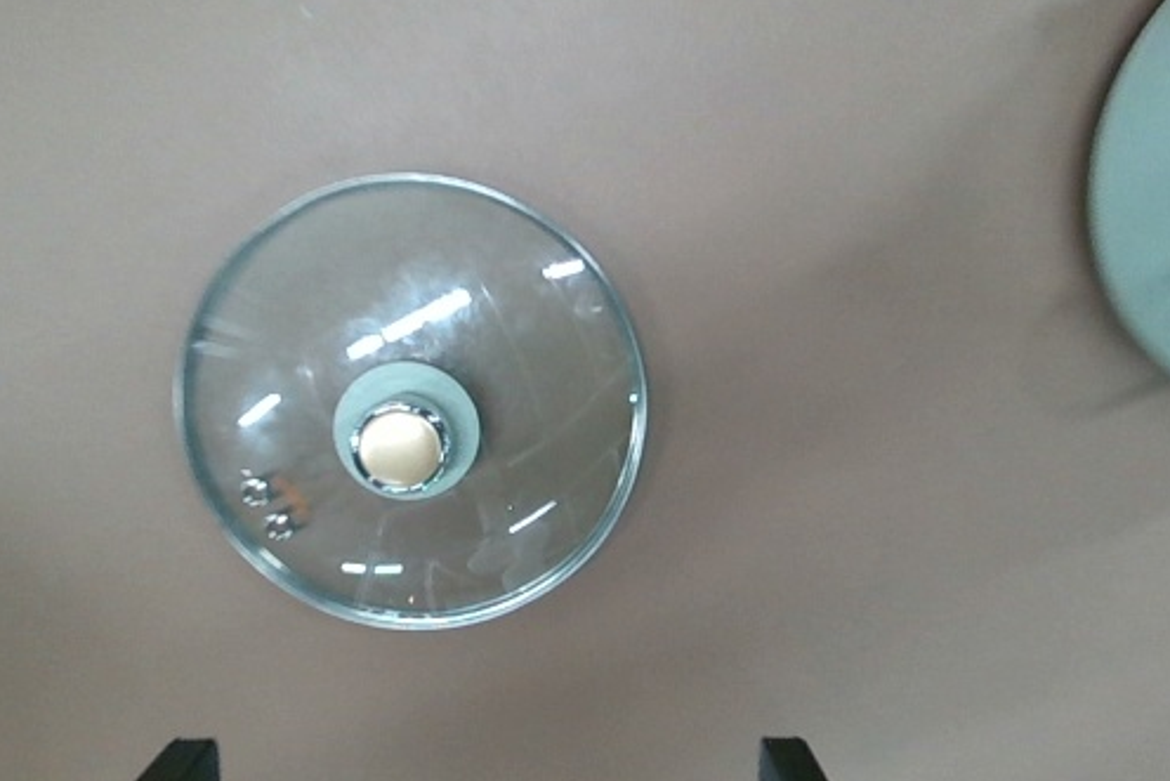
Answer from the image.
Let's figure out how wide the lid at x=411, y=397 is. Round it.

9 inches.

